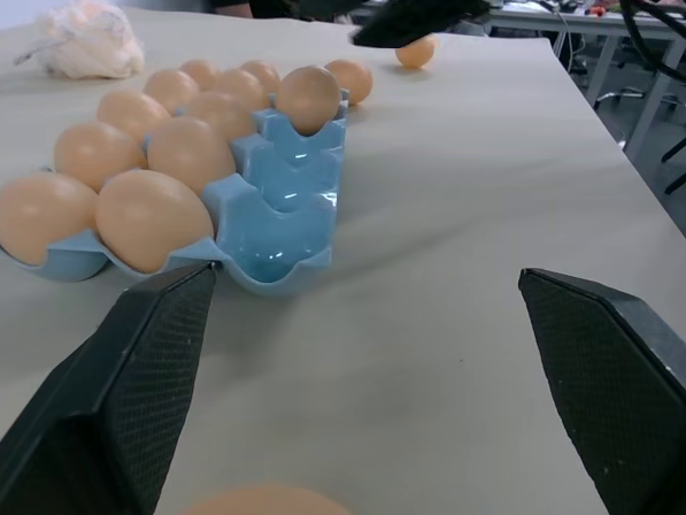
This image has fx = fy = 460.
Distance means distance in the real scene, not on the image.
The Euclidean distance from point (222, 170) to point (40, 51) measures 38 centimeters.
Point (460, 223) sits 25 centimeters from the camera.
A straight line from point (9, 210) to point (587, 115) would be 46 centimeters long.
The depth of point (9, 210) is 17 centimeters.
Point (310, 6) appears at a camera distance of 30 centimeters.
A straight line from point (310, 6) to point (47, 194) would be 22 centimeters long.
